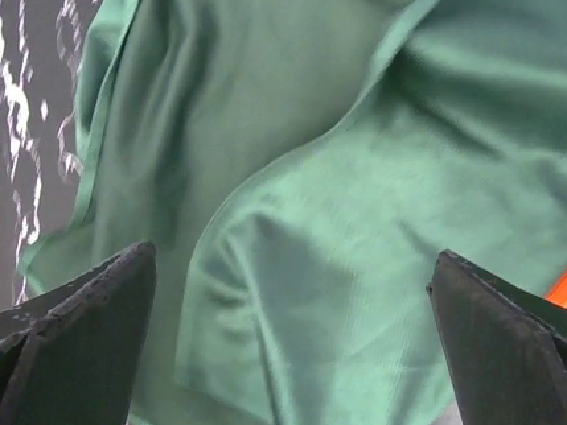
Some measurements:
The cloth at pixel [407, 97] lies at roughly 254 millimetres from the camera.
